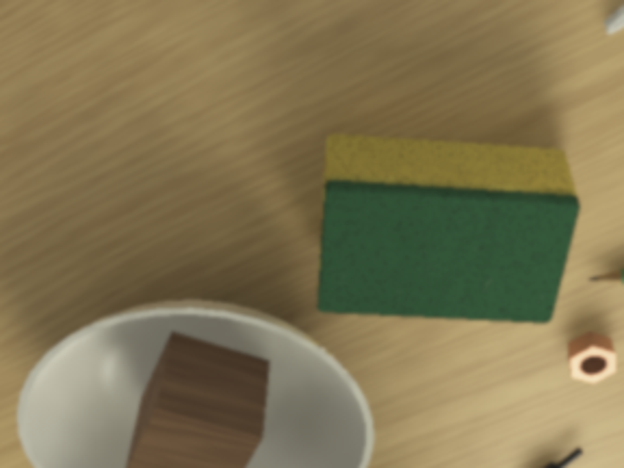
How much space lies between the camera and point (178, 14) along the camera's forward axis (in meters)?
0.360

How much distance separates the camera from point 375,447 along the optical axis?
0.494 meters

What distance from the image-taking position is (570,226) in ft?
1.194

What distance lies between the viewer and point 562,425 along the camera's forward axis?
0.481m

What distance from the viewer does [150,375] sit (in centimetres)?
46.2

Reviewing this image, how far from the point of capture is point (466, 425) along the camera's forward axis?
483mm

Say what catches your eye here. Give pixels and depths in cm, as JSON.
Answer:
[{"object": "sponge", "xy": [445, 228], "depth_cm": 36.7}, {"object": "bowl", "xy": [107, 393], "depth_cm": 46.5}, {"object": "nut", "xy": [594, 365], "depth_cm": 45.0}, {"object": "block", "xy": [200, 417], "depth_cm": 41.5}]
